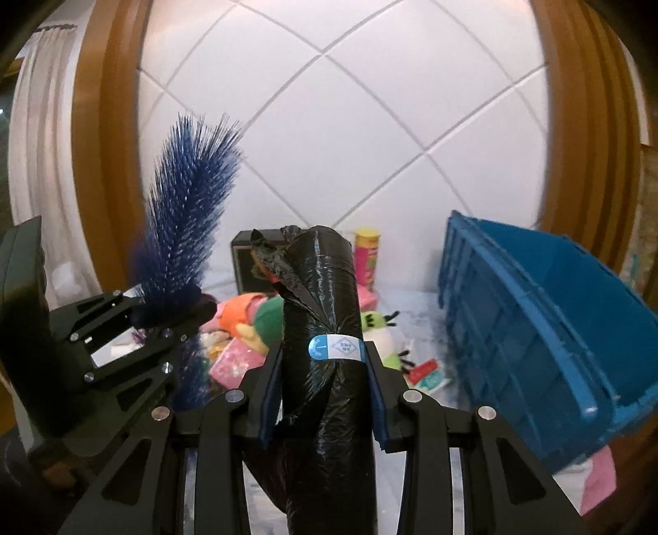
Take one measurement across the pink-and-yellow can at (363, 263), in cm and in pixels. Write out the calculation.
True size ~ 16.2 cm
Edge pixels: (361, 284), (368, 227)
Apparent size = sqrt((368 - 361)**2 + (284 - 227)**2) = 57 px
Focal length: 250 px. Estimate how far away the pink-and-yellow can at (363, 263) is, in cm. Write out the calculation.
Depth = focal length * true size / apparent size = 250 * 16.2 / 57 = 71.1 cm
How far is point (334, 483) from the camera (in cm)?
7.2
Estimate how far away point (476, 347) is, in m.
0.345
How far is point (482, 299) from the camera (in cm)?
34.6
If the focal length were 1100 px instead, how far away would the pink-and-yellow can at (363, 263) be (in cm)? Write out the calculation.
Depth = focal length * true size / apparent size = 1100 * 16.2 / 57 = 312.6 cm
